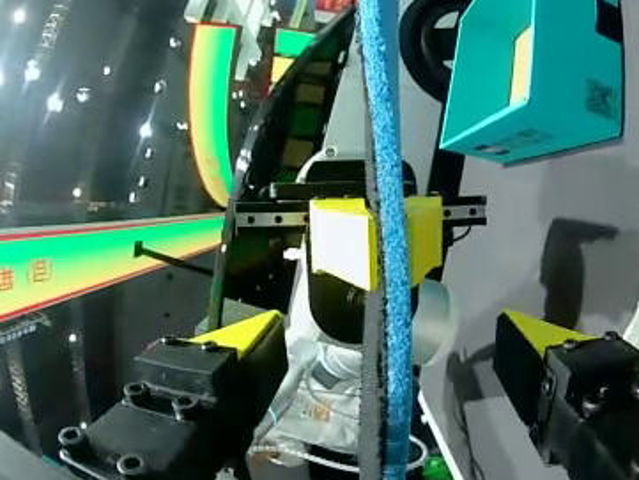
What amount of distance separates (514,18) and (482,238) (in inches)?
18.36

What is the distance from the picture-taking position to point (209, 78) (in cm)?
614.3

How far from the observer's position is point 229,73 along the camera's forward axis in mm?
6094

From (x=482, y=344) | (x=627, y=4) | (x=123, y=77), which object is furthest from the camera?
(x=123, y=77)

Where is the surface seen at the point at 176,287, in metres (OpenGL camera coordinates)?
(-2.683, -0.944, -6.633)

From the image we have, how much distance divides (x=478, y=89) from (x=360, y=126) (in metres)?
1.97

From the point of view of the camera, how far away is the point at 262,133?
265.4cm

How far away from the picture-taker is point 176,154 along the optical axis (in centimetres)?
667.2

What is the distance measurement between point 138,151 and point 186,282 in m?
2.50

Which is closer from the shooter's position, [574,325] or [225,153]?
[574,325]

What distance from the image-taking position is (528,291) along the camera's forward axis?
1.675 feet

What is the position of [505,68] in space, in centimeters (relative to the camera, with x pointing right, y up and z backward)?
(38.3, 35.6, -65.6)

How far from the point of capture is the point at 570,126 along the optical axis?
347mm

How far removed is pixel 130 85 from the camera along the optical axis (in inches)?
219.90

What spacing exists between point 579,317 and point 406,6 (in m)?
2.82

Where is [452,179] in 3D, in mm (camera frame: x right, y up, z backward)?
(965, 432, -2595)

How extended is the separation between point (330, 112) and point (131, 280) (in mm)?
5559

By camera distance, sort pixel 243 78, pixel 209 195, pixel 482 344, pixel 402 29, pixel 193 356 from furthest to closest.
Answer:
pixel 209 195
pixel 243 78
pixel 402 29
pixel 482 344
pixel 193 356

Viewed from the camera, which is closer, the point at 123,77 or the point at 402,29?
the point at 402,29

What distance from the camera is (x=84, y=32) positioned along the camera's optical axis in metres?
4.40

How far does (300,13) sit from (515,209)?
276.99 inches

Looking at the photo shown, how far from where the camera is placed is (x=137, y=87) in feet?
18.81

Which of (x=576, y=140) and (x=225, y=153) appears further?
(x=225, y=153)
